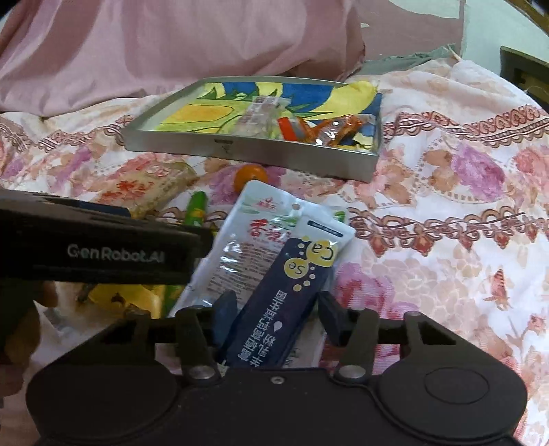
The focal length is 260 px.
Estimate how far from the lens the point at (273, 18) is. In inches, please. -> approximately 17.1 inches
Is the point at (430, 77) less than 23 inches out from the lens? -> yes
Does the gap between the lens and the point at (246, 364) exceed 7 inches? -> no
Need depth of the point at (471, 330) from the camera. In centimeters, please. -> approximately 14.3 centimeters
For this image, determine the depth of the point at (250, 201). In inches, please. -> approximately 8.7 inches
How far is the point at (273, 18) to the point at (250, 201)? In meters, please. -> approximately 0.521 meters
